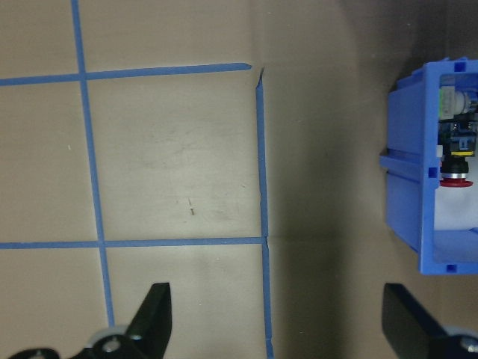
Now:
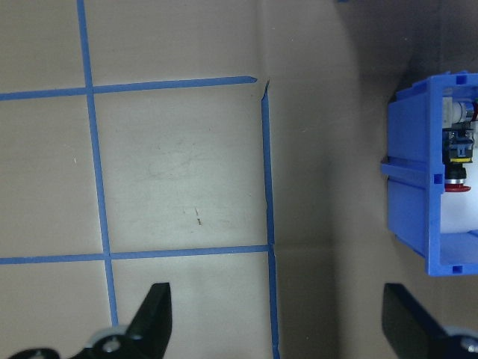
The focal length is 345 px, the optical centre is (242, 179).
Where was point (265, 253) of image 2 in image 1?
[259, 245]
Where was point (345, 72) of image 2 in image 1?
[344, 60]
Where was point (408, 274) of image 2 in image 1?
[406, 271]
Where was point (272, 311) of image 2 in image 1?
[265, 303]
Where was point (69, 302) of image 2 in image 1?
[65, 288]
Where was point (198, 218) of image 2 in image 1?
[191, 208]
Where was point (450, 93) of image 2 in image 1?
[452, 81]
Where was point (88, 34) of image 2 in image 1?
[81, 20]
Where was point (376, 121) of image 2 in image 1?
[376, 111]
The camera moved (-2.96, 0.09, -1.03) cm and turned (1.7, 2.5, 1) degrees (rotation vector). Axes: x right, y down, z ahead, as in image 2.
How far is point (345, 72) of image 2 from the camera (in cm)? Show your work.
Same point in image 1: (344, 60)
Lens distortion: small
Corrected for the turn = (344, 60) rotated by (-1.7, -2.5, -1) degrees = (325, 71)
Parallax in x = 325 - 345 = -20 px
Pixels from centre = 325 - 242 = 83 px
Depth = (focal length * move right - pixels from centre * move ahead) / parallax = (345 * (-2.96) - 83 * (-1.03)) / (-20) = (-1021.2 - (-85.49)) / (-20) = -935.71 / (-20) = 46.8 cm
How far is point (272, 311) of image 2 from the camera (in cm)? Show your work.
Same point in image 1: (265, 303)
Lens distortion: small
Corrected for the turn = (265, 303) rotated by (-1.7, -2.5, -1) degrees = (252, 314)
Parallax in x = 252 - 272 = -20 px
Pixels from centre = 252 - 242 = 10 px
Depth = (focal length * move right - pixels from centre * move ahead) / parallax = (345 * (-2.96) - 10 * (-1.03)) / (-20) = (-1021.2 - (-10.3)) / (-20) = -1010.9 / (-20) = 50.5 cm
